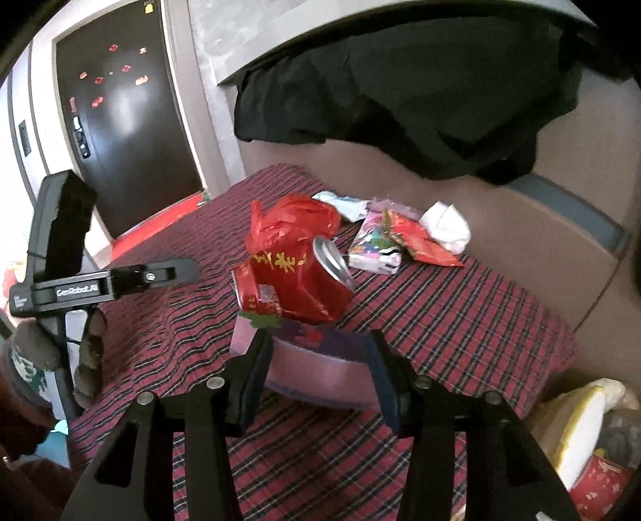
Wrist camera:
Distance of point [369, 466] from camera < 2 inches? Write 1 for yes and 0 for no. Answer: 0
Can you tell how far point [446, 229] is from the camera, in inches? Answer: 9.1 inches
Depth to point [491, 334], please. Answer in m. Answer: 0.177 metres
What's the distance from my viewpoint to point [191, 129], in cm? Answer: 67.7 centimetres
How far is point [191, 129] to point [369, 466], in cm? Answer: 96.8 centimetres
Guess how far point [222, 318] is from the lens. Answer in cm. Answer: 23.7 centimetres
